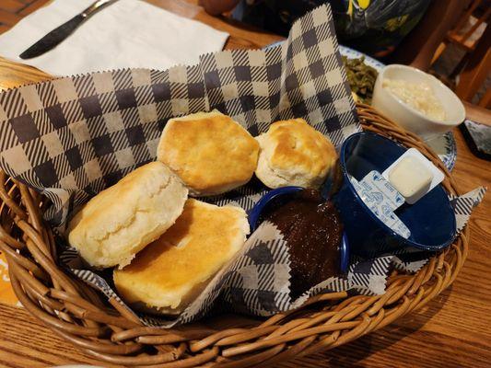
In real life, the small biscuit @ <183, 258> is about 77 millimetres long.
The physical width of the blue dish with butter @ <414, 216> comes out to 85 millimetres.
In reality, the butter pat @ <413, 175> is 34 millimetres wide.
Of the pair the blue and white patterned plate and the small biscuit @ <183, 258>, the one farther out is the blue and white patterned plate.
